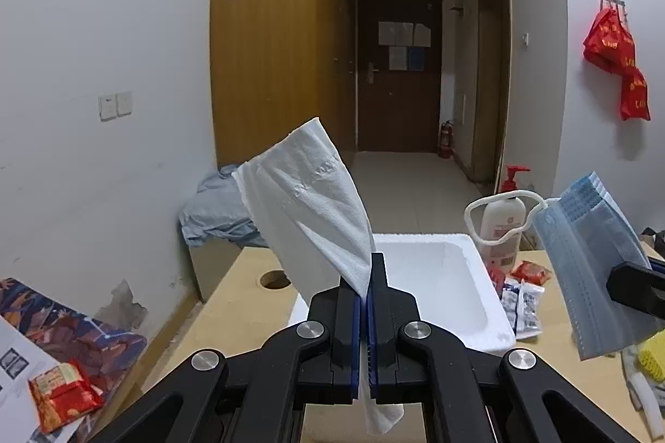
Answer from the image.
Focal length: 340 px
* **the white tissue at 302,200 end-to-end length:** 5.0 cm.
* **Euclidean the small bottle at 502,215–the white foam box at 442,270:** 20.8 cm.
